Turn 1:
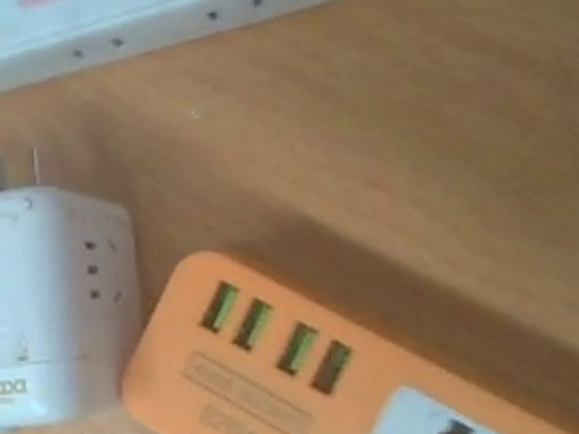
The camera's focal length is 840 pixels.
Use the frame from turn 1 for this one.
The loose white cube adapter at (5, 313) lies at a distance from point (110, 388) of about 3.4 cm.
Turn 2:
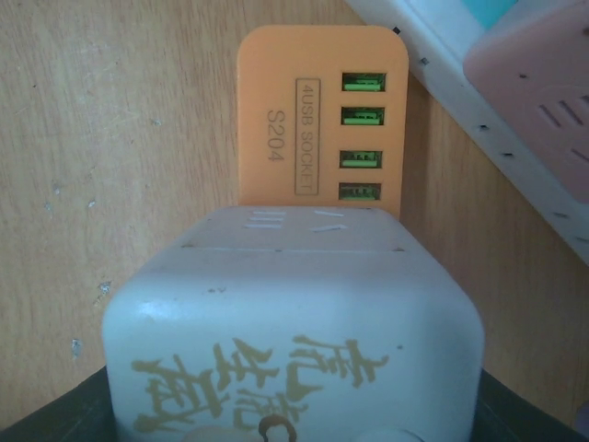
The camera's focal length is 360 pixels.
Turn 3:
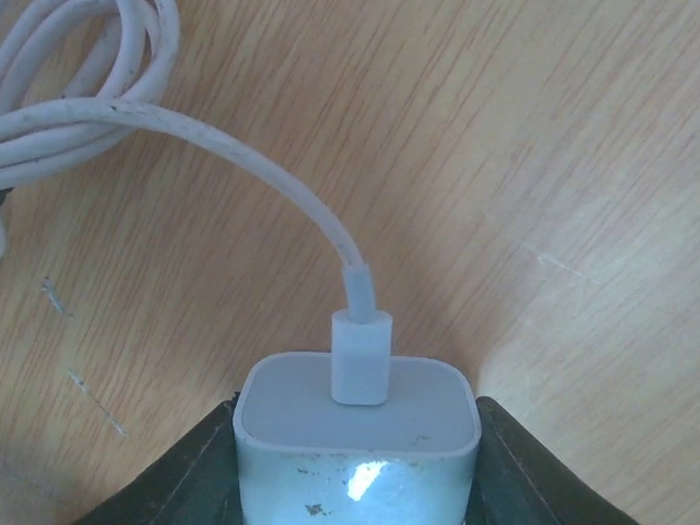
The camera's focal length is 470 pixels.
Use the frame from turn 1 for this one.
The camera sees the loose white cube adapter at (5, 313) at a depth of 19.2 cm.
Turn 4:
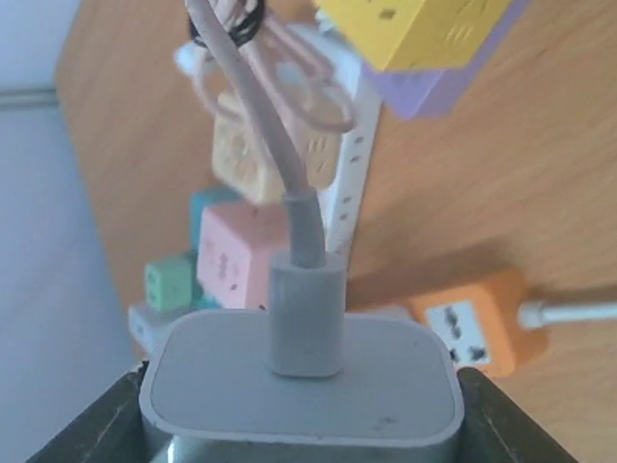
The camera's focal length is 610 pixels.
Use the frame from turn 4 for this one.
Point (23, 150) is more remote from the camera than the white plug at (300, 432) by 79.4 cm.
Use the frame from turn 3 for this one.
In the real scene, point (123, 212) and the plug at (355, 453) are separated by 6.2 cm, point to point.
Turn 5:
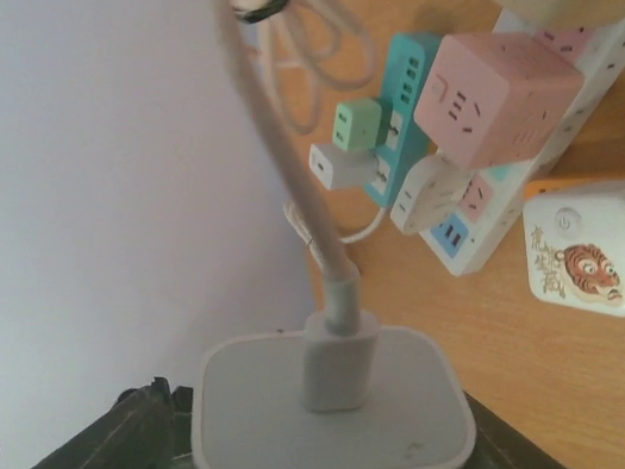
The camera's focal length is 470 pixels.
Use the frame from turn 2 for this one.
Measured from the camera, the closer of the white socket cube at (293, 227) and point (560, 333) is the white socket cube at (293, 227).
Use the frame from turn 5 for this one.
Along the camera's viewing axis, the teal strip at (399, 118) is 41.6 cm out.
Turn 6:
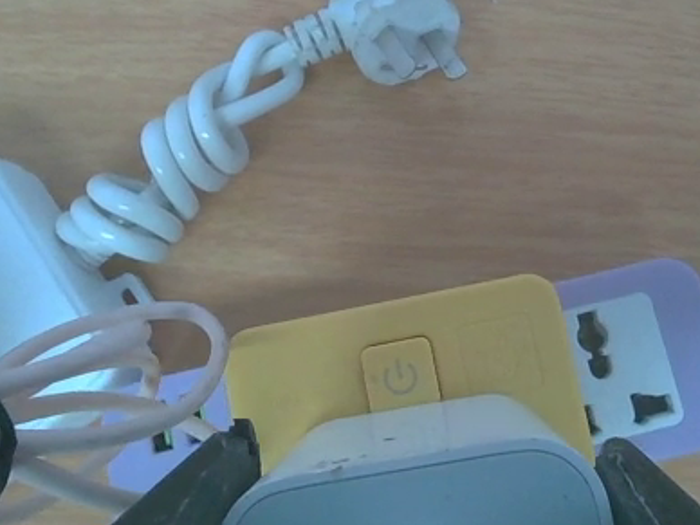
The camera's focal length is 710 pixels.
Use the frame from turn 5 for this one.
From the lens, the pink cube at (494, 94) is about 24.8 cm away.
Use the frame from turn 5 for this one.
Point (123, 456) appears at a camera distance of 6.9 cm.
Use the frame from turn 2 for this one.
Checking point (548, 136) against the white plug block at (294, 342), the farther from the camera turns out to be point (548, 136).
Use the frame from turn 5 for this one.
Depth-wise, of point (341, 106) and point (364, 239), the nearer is point (341, 106).
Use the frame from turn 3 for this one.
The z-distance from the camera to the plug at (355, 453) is 7.3 cm.
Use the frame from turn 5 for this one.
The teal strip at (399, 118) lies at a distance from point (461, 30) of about 8.3 cm.
